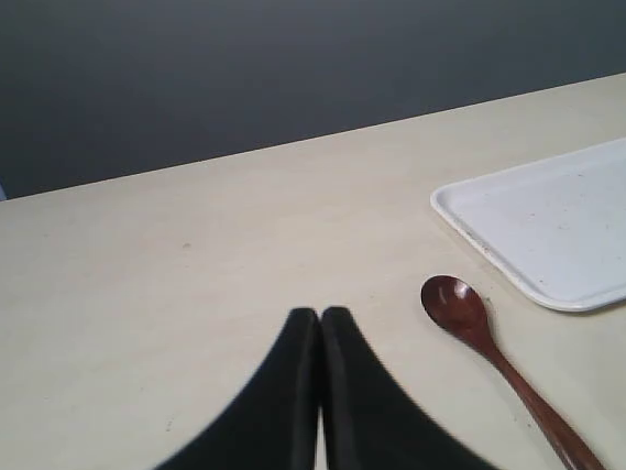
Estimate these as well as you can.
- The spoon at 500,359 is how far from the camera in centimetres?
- 35.2 cm
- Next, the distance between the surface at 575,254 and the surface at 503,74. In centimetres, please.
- 61.9 cm
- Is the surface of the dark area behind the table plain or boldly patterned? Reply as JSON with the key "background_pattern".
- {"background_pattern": "plain"}
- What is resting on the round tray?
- The tray isn't round; it has straight sides, and no items are visible on it.
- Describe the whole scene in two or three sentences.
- A pale, cream-coloured table holds a dark brown spoon and a white tray, both on the right side of the view. The left side of the table is mostly bare, and a dark grey area lies behind it. Dark pointed shapes, likely the gripper's fingers, reach in from the bottom edge.
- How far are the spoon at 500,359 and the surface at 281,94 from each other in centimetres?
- 64.9 cm
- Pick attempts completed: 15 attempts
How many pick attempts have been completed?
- 15 attempts
